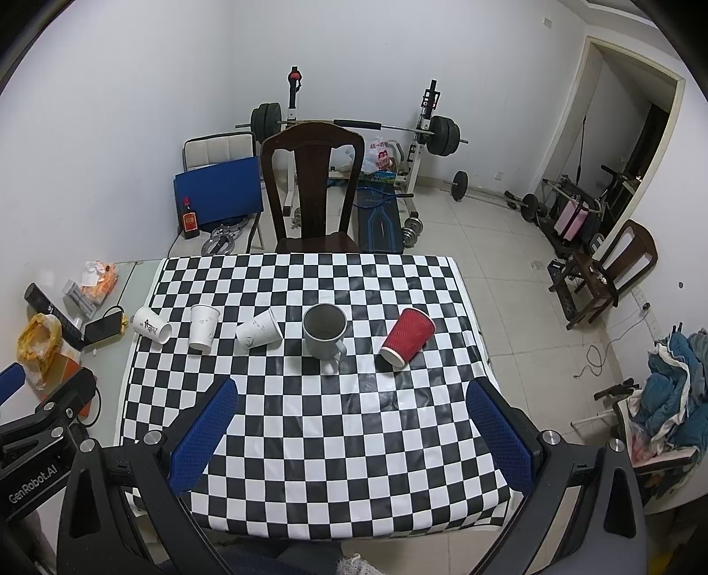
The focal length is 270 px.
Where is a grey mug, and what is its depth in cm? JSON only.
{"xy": [325, 320], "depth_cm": 56.3}
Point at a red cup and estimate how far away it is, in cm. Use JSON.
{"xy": [414, 326], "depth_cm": 56.3}
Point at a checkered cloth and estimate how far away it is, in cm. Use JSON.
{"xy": [355, 448], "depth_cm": 47.6}
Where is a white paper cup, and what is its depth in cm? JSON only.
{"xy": [205, 316], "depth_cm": 54.3}
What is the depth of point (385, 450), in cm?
47.6
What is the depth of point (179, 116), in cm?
92.4
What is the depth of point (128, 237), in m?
0.773
